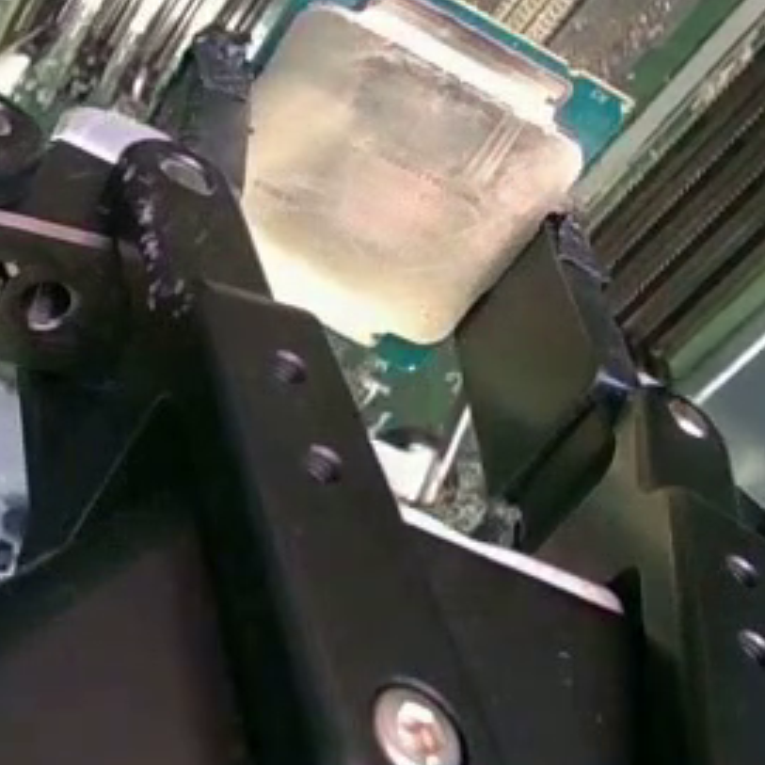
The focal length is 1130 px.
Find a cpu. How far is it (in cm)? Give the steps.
Pixel: (407, 162)
Edges: (255, 83), (527, 239)
Size in the image = √((527 - 255)² + (239 - 83)²) = 314 px
Physical size ≈ 4.2 cm
Depth = focal length · physical size / size in the image = 1130 · 4.2 / 314 = 15.1 cm
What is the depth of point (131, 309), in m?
0.101
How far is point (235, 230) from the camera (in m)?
0.107
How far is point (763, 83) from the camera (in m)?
0.222
